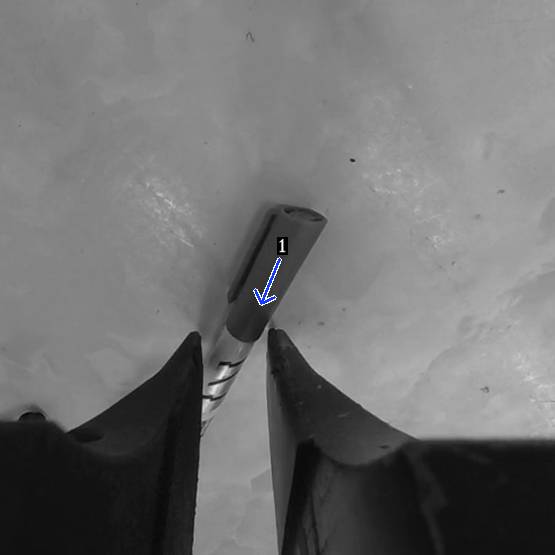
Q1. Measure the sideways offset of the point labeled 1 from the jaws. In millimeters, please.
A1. 6 mm to the right

